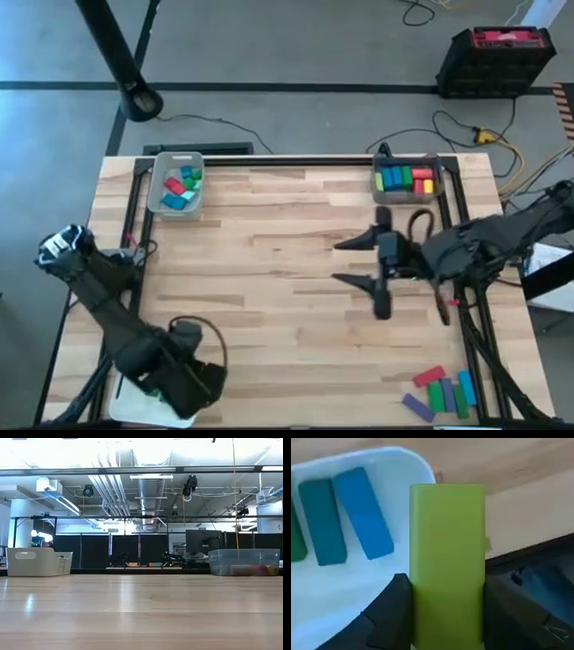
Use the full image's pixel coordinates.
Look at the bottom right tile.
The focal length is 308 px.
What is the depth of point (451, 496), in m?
0.098
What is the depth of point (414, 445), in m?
0.251
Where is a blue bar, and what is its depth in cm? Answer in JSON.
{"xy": [366, 511], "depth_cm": 25.0}
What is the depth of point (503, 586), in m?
0.096
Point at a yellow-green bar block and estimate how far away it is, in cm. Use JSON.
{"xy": [444, 550], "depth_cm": 9.8}
